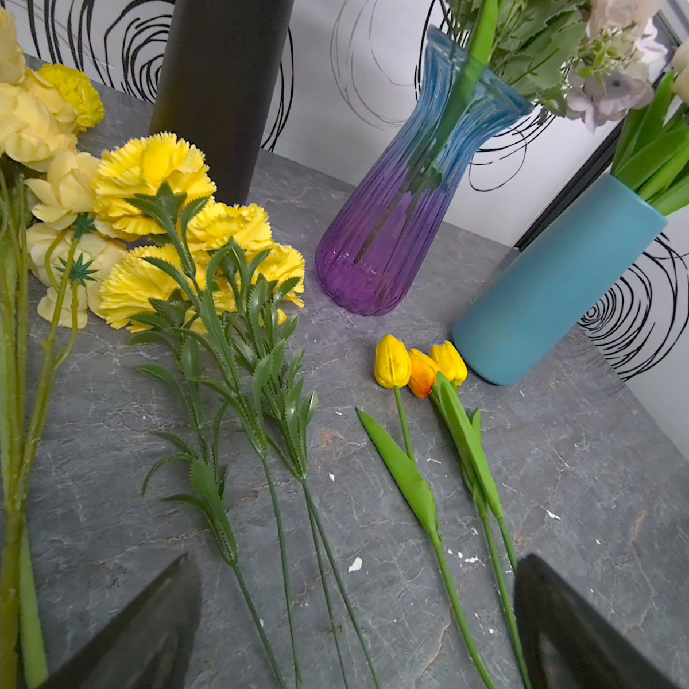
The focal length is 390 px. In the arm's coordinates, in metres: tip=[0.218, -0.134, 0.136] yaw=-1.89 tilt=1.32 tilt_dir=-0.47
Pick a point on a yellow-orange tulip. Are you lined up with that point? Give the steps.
Yellow-orange tulip: pixel (391, 357)
Spot straight below the gripper: (212, 666)
Offset right in the image ≈ 0.094 m
Offset up in the image ≈ 0.210 m
Image right, in the arm's axes = (cos(yaw), sin(yaw)) = (cos(-1.89), sin(-1.89)) = (-0.314, -0.949)
Image up, in the arm's axes = (-sin(yaw), cos(yaw)) = (0.949, -0.314)
Move = offset right · image right + offset up · image up = 0.094 · (-0.314, -0.949) + 0.210 · (0.949, -0.314) = (0.170, -0.155) m
Target = tip + move = (0.218, -0.134) + (0.170, -0.155) = (0.388, -0.289) m
Distance to move = √(0.170² + (-0.155)²) = 0.230 m
Lined up (within 0.02 m)? 0.230 ≥ 0.02, so no
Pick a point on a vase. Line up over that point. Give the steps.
Vase: pixel (372, 247)
Spot straight below the gripper: (212, 666)
Offset right in the image ≈ 0.052 m
Offset up in the image ≈ 0.290 m
Image right, in the arm's axes = (cos(yaw), sin(yaw)) = (cos(-1.89), sin(-1.89)) = (-0.314, -0.949)
Image up, in the arm's axes = (-sin(yaw), cos(yaw)) = (0.949, -0.314)
Move = offset right · image right + offset up · image up = 0.052 · (-0.314, -0.949) + 0.290 · (0.949, -0.314) = (0.259, -0.140) m
Target = tip + move = (0.218, -0.134) + (0.259, -0.140) = (0.477, -0.274) m
Distance to move = √(0.259² + (-0.140)²) = 0.294 m
Lined up before the move (within 0.02 m)? 0.294 ≥ 0.02, so no
